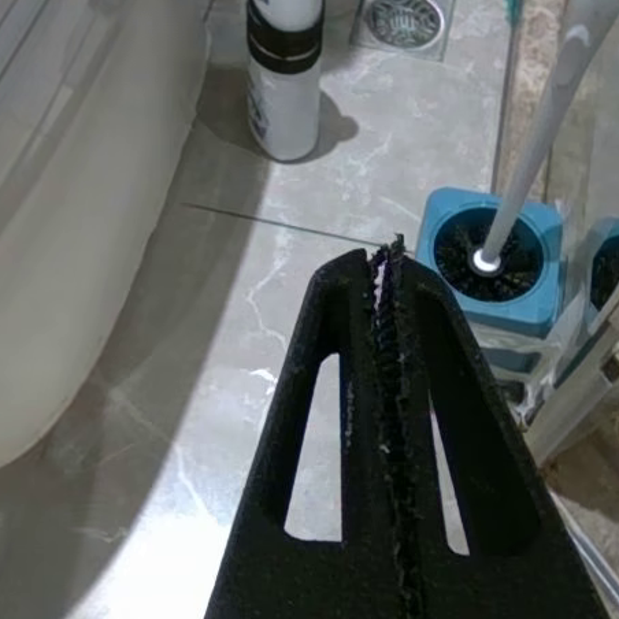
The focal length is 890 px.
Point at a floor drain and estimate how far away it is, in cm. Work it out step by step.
Position in the image: (401, 13)
Opposite edges: (366, 19), (441, 19)
Size in the image = 441 - 366 = 75 px
Physical size ≈ 7.5 cm
Distance from the camera = focal length * physical size / size in the image = 890 * 7.5 / 75 = 89.0 cm
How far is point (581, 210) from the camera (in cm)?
59.8
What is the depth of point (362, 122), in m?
0.817
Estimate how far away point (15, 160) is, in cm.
42.0
